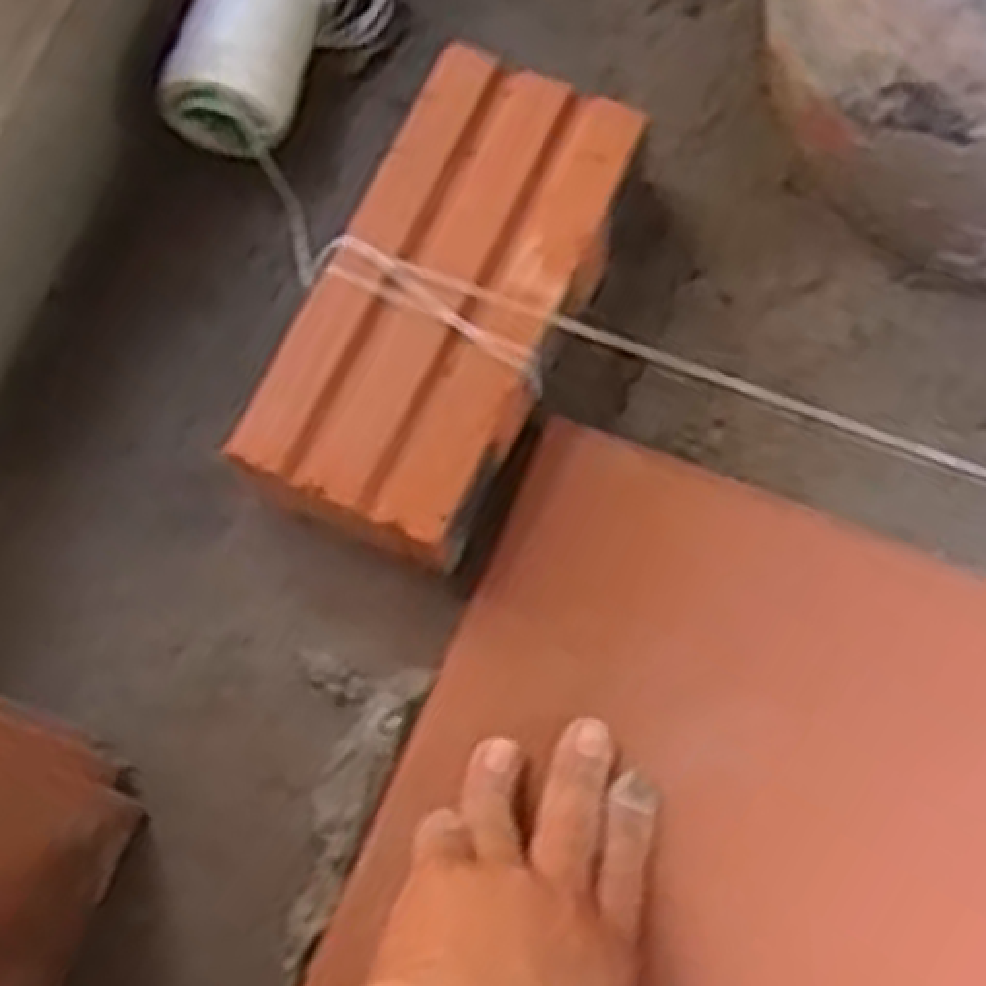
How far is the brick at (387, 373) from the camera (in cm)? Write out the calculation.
Opposite edges: (555, 78), (328, 521)
True span: about 20.5 cm
Span in the image = sqrt((555 - 328)^2 + (521 - 78)^2) = 498 px
Focal length: about 1520 px
Distance = focal length * true span / span in the image = 1520 * 20.5 / 498 = 62.6 cm
